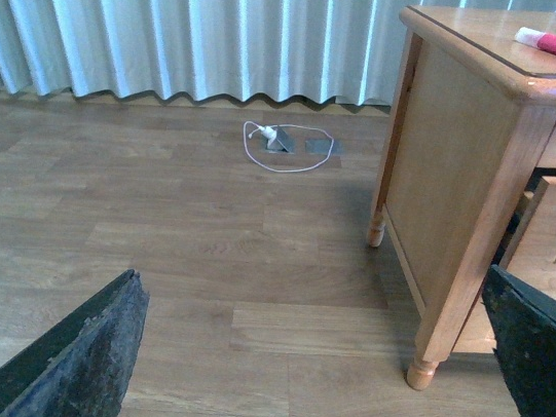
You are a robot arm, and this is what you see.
In which direction and by how much should the end effector translate sideways to align with the wooden nightstand located at 491,109? -> Right 22.5 cm
How far ahead, along the approach direction, is the wooden nightstand located at 491,109 from the gripper fingers? -> 34.2 cm
